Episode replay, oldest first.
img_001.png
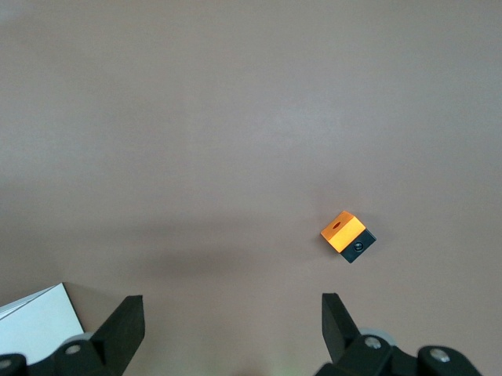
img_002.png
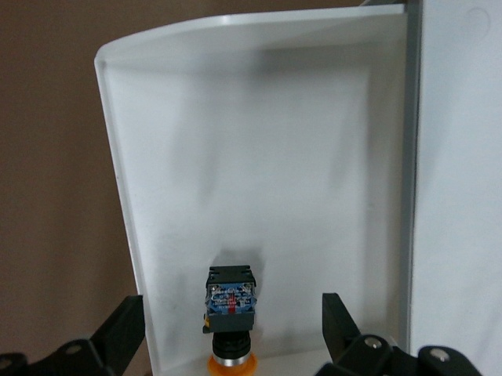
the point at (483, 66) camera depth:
16.2 cm
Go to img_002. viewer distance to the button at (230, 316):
21.5 cm
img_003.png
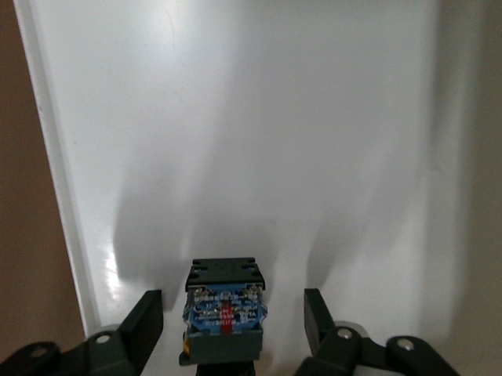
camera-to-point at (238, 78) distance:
14.8 cm
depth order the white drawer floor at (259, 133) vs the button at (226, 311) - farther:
the white drawer floor
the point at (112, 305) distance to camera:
16.7 cm
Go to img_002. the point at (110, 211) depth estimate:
43.4 cm
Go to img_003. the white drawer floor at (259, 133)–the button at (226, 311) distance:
8.6 cm
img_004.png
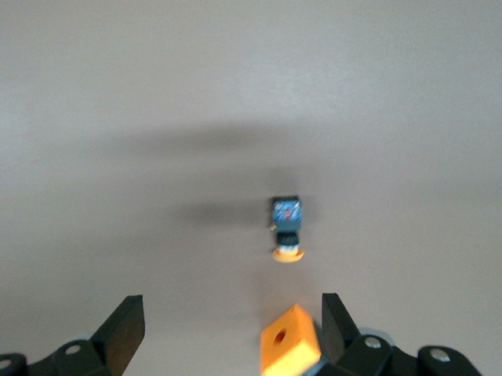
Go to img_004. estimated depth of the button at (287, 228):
38.1 cm
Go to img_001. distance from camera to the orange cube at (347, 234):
58.9 cm
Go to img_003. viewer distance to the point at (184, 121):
15.0 cm
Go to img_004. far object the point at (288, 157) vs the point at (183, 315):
the point at (183, 315)
